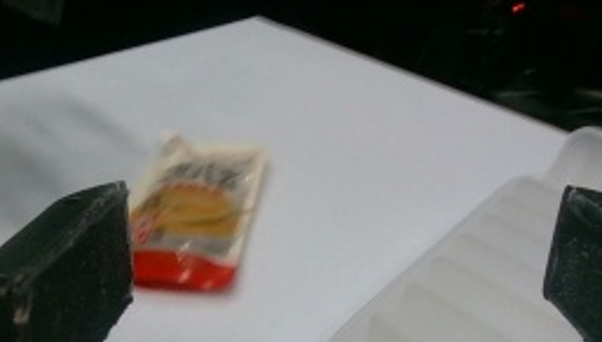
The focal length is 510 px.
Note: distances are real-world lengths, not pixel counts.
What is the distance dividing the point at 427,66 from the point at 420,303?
1.646 metres

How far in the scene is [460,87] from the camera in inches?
73.23

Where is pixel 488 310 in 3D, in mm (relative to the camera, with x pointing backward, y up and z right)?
(-226, -62, 83)

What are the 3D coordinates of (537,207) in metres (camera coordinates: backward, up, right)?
(-0.294, -0.021, 0.135)

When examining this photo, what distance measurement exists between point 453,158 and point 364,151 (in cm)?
7.7

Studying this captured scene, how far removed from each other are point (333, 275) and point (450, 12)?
1515 millimetres

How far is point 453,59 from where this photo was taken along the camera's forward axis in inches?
68.97

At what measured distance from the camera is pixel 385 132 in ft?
1.583

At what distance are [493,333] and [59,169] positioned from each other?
34.9 cm

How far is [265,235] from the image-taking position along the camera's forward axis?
13.90 inches

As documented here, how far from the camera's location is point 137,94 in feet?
1.748

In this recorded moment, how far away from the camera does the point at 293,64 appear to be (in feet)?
2.018

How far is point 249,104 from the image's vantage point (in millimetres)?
524

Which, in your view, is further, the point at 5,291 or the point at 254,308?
the point at 254,308

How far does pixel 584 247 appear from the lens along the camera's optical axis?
3.32 inches

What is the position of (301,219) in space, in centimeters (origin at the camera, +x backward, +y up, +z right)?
(-37.1, -3.5, 0.0)

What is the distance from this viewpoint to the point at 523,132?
0.491 metres

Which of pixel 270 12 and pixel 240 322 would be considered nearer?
pixel 240 322

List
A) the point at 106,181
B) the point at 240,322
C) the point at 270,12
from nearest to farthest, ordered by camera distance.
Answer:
the point at 240,322 < the point at 106,181 < the point at 270,12

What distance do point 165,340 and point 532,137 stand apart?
0.382 m

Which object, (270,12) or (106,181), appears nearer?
(106,181)

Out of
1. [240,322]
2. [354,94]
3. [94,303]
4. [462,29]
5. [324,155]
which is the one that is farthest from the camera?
[462,29]

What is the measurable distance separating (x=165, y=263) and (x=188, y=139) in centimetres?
17.9
